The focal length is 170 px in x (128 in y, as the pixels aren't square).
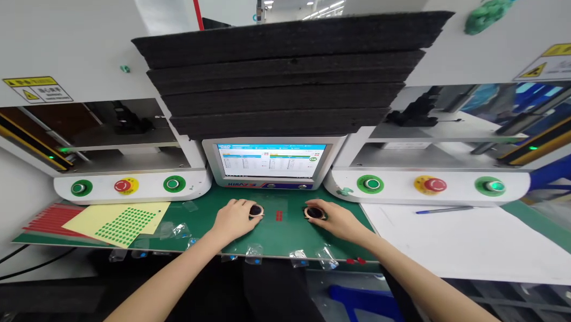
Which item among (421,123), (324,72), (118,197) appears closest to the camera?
(324,72)

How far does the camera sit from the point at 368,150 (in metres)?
0.546

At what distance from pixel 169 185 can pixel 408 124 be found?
2.066 feet

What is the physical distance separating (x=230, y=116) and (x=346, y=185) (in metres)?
0.354

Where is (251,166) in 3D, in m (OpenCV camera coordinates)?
(-0.082, 0.019, 0.401)

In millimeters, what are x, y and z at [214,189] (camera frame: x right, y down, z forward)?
(-204, 108, 457)

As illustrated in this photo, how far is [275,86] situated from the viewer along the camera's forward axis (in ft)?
0.736

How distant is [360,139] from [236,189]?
1.092 ft

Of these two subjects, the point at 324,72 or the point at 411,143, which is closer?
the point at 324,72

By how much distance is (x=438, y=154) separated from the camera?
558 millimetres

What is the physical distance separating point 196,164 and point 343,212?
355 mm

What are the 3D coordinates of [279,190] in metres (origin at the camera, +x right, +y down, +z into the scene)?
(-0.022, 0.110, 0.482)

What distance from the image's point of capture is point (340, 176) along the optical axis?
46.8 cm

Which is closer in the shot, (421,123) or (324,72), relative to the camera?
(324,72)

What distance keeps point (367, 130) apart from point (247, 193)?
1.095 feet

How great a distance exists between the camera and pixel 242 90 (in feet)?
0.723

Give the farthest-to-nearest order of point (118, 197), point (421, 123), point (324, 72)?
point (421, 123) > point (118, 197) > point (324, 72)

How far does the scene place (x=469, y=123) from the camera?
1.864 feet

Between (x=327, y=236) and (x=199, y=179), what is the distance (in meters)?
0.345

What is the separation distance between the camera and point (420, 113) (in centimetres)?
51.0

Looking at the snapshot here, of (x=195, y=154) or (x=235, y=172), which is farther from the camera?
(x=235, y=172)

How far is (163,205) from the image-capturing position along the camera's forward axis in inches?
15.48

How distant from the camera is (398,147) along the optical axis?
0.548m
